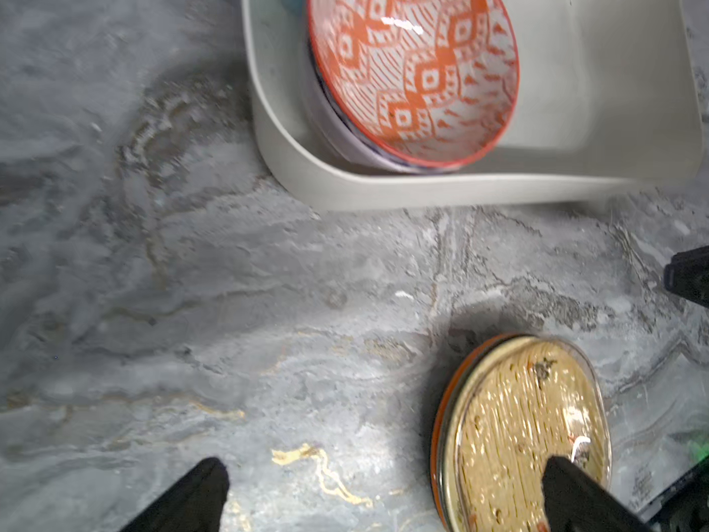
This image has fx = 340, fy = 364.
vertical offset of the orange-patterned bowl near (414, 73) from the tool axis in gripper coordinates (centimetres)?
10.3 centimetres up

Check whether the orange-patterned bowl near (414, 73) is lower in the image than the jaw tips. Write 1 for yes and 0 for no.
0

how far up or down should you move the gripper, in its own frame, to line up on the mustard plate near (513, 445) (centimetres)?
11.9 centimetres down

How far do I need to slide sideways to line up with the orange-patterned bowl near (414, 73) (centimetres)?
2.0 centimetres to the right

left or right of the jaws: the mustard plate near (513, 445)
right

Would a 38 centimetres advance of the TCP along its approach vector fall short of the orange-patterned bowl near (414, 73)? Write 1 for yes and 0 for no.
0

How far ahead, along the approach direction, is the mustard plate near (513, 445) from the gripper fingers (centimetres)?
10.7 centimetres

